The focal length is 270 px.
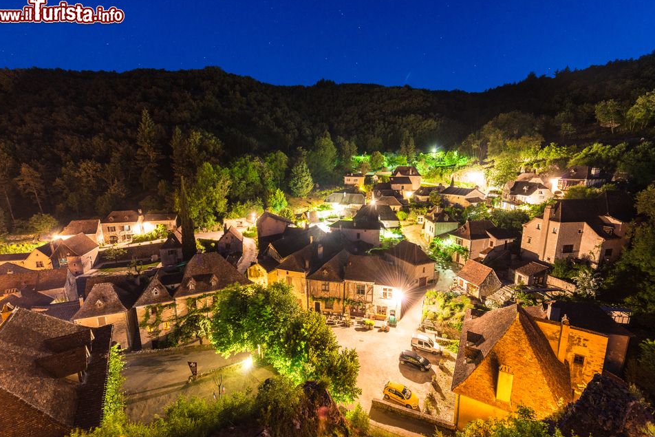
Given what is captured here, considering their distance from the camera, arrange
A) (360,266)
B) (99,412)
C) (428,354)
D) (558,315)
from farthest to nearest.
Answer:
(360,266)
(428,354)
(558,315)
(99,412)

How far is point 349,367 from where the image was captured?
54.6 feet

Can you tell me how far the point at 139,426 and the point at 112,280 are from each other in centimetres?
2230

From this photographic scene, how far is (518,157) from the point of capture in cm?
6448

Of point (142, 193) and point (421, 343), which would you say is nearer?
point (421, 343)

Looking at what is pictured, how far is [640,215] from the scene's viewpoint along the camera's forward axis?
29864 millimetres

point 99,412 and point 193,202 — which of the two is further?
point 193,202

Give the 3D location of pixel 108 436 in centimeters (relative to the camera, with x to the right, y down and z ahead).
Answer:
(-766, 764, 943)

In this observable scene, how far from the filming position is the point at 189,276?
27.9m

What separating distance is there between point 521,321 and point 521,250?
27129 millimetres

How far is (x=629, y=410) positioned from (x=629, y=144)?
59.9 meters

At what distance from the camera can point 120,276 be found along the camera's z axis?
28.2m

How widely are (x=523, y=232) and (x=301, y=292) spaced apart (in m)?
30.2

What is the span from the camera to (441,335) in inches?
1028

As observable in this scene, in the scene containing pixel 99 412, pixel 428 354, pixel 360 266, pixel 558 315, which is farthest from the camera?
pixel 360 266

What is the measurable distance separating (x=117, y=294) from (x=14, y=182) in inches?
2630

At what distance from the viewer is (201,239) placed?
5356cm

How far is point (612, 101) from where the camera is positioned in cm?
6030

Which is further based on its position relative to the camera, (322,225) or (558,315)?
(322,225)

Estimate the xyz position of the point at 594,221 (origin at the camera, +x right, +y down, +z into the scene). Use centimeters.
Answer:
(3009, 42, 3077)

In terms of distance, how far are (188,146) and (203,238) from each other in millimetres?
27234

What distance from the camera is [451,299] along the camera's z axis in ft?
98.4

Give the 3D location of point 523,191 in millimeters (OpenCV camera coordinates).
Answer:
(36046, -4890, 50221)
